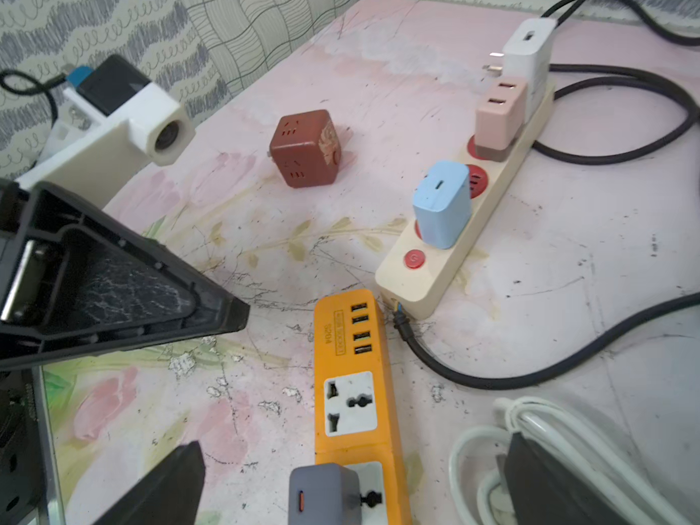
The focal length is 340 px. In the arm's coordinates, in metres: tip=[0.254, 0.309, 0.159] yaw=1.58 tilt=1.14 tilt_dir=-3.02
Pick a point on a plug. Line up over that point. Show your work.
Plug: at (441, 198)
Spot straight below the gripper: (406, 505)
Error right in the image ~ 0.046 m
Error up in the image ~ 0.155 m
Image right, in the arm's axes = (cos(yaw), sin(yaw)) = (cos(1.58), sin(1.58)) = (-0.009, 1.000)
Image up, in the arm's axes = (-sin(yaw), cos(yaw)) = (-1.000, -0.009)
Move = error right * image right + error up * image up = 0.046 * (-0.009, 1.000) + 0.155 * (-1.000, -0.009) = (-0.155, 0.045) m
New position = tip + move = (0.254, 0.309) + (-0.155, 0.045) = (0.099, 0.354) m
Length of the move = sqrt((-0.155)**2 + 0.045**2) = 0.161 m
Lined up before moving (within 0.02 m)? 0.161 >= 0.02, so no
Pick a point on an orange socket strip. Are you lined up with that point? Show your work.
Orange socket strip: at (350, 324)
Spot straight below the gripper: (406, 505)
Error right in the image ~ -0.029 m
Error up in the image ~ 0.103 m
Image right, in the arm's axes = (cos(yaw), sin(yaw)) = (cos(1.58), sin(1.58)) = (-0.009, 1.000)
Image up, in the arm's axes = (-sin(yaw), cos(yaw)) = (-1.000, -0.009)
Move = error right * image right + error up * image up = -0.029 * (-0.009, 1.000) + 0.103 * (-1.000, -0.009) = (-0.103, -0.030) m
New position = tip + move = (0.254, 0.309) + (-0.103, -0.030) = (0.151, 0.279) m
Length of the move = sqrt((-0.103)**2 + (-0.030)**2) = 0.107 m
Lined up (within 0.02 m)? 0.107 >= 0.02, so no
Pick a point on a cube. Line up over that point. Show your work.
Cube: at (306, 149)
Spot straight below the gripper: (406, 505)
Error right in the image ~ -0.069 m
Error up in the image ~ 0.282 m
Image right, in the arm's axes = (cos(yaw), sin(yaw)) = (cos(1.58), sin(1.58)) = (-0.009, 1.000)
Image up, in the arm's axes = (-sin(yaw), cos(yaw)) = (-1.000, -0.009)
Move = error right * image right + error up * image up = -0.069 * (-0.009, 1.000) + 0.282 * (-1.000, -0.009) = (-0.281, -0.072) m
New position = tip + move = (0.254, 0.309) + (-0.281, -0.072) = (-0.027, 0.237) m
Length of the move = sqrt((-0.281)**2 + (-0.072)**2) = 0.290 m
Lined up before moving (within 0.02 m)? 0.290 >= 0.02, so no
